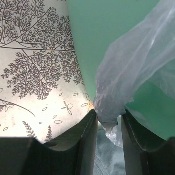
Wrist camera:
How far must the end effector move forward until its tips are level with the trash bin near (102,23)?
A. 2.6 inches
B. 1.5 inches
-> B
